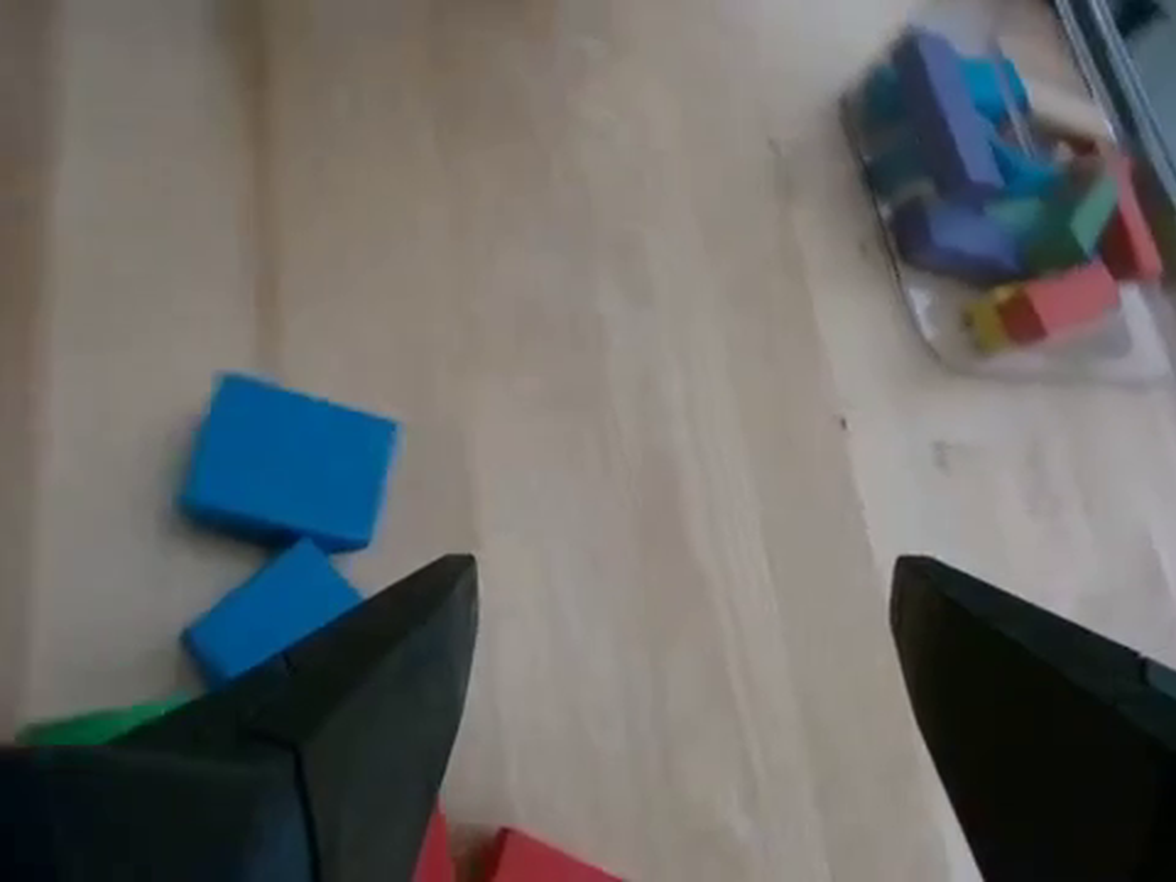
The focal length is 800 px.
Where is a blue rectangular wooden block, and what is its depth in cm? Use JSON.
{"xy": [949, 123], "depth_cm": 30.9}
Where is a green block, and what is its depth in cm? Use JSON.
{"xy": [1062, 241], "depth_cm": 34.2}
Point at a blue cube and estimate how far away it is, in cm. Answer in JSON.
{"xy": [290, 466], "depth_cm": 16.3}
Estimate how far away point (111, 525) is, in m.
0.16
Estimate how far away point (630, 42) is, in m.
0.29
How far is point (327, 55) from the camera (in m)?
0.23
